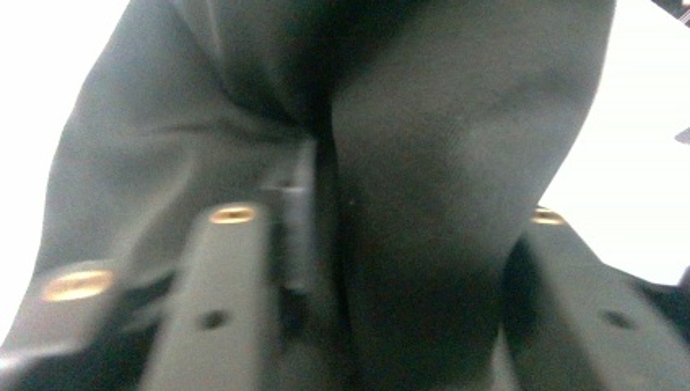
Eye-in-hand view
Verify: the surface at (511, 184) has smaller depth from the camera than the surface at (152, 103). Answer yes or no.
Yes.

I'd like to know which is nearer the camera: the surface at (388, 85) or the surface at (142, 72).
The surface at (388, 85).

Tell me the distance from the viewpoint to the cloth seen at (448, 123).
7.0 cm.

the surface at (508, 279) vs the surface at (295, 132), which is further away
The surface at (295, 132).

i need the depth for the surface at (430, 307)
7.8 cm.

Find the real distance, not the image one, between the surface at (142, 72) and the cloth seen at (448, 123).
12.5 cm.

Taking depth into account, what's the distance between the surface at (152, 103) and the surface at (508, 279)?
13.7 cm.

